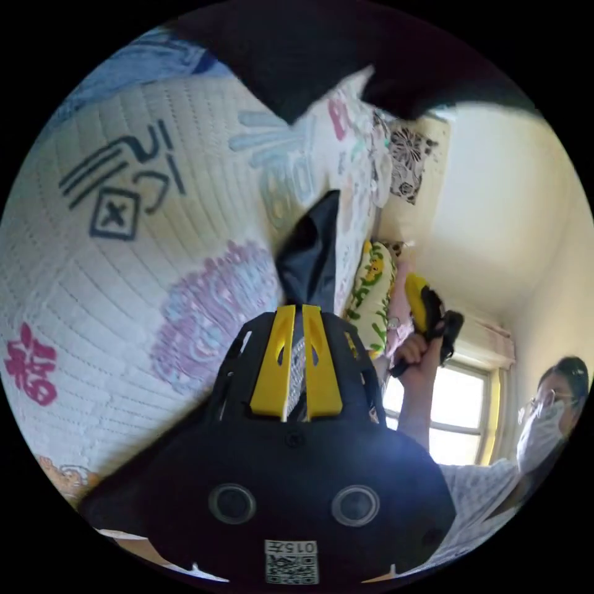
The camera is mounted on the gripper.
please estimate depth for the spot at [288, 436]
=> 5 cm, roughly.
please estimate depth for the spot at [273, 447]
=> 4 cm, roughly.
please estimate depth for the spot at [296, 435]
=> 5 cm, roughly.
